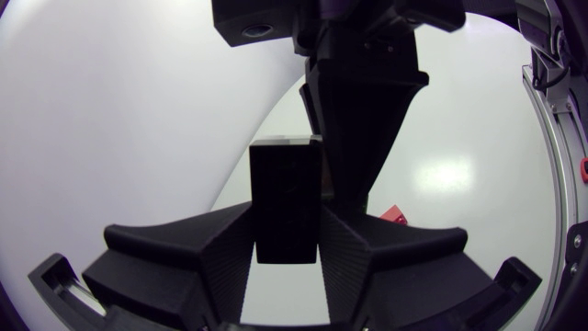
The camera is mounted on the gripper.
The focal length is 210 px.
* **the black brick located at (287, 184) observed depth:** 9 cm
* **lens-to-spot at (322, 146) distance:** 9 cm
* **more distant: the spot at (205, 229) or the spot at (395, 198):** the spot at (395, 198)
